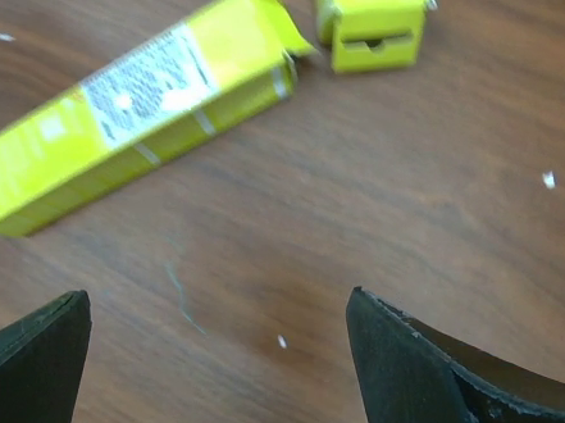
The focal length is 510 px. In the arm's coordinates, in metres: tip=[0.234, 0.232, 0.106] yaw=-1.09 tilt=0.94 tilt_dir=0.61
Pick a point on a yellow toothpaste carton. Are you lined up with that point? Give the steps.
Yellow toothpaste carton: at (221, 66)
Where the gripper would land if it went straight down: (252, 287)
Offset right in the image ≈ -0.009 m
Offset up in the image ≈ 0.094 m
Image right, in the arm's axes = (cos(yaw), sin(yaw)) = (cos(-1.09), sin(-1.09)) = (0.462, -0.887)
Image up, in the arm's axes = (-sin(yaw), cos(yaw)) = (0.887, 0.462)
Move = offset right × image right + offset up × image up = -0.009 × (0.462, -0.887) + 0.094 × (0.887, 0.462) = (0.079, 0.051) m
Goal = tip + move = (0.234, 0.232) + (0.079, 0.051) = (0.313, 0.283) m
Distance to move = √(0.079² + 0.051²) = 0.094 m
Lined up (within 0.02 m)? 0.094 ≥ 0.02, so no
